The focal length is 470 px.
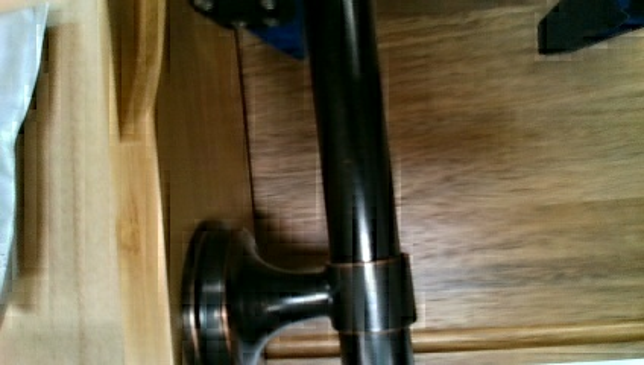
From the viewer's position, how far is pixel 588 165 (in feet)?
0.652

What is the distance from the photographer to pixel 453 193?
0.666 ft

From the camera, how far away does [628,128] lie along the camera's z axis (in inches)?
7.79

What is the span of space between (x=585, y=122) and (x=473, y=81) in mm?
50

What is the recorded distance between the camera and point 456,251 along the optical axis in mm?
202

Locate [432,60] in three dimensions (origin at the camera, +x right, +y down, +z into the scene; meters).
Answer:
(0.046, -0.052, 0.207)

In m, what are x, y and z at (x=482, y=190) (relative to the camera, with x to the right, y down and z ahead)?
(0.066, 0.006, 0.202)

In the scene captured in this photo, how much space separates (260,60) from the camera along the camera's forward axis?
8.45 inches

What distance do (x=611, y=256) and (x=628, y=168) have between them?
38mm

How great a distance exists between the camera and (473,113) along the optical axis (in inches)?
8.04

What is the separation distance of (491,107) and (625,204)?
0.068 m

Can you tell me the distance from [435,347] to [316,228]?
2.79 inches

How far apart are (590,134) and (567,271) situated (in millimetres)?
59

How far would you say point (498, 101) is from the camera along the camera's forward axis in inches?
8.01

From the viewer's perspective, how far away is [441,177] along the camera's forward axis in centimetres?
20.4

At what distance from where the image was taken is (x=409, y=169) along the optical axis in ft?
0.674

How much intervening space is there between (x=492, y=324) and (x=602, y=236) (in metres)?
0.059

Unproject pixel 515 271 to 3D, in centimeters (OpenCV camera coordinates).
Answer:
(7.9, 4.0, 19.9)
